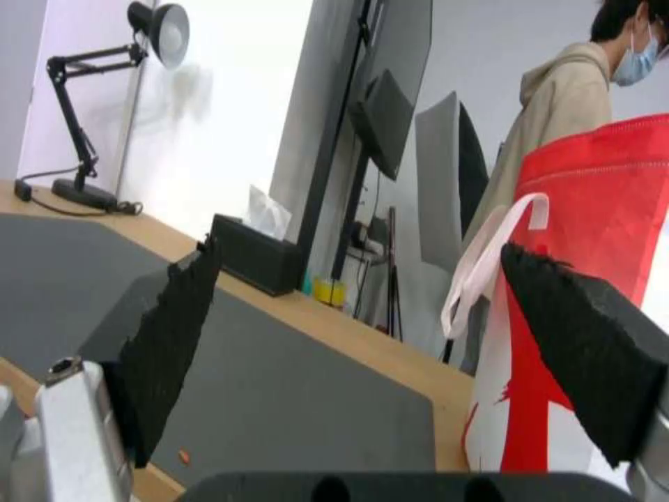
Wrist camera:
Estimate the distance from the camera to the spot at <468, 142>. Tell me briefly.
I'd estimate 1803 mm.
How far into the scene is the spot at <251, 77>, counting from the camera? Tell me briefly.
I'd say 1005 mm.
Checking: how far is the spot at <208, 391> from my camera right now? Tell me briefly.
Roughly 383 mm.
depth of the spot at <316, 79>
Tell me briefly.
It's about 1087 mm away.
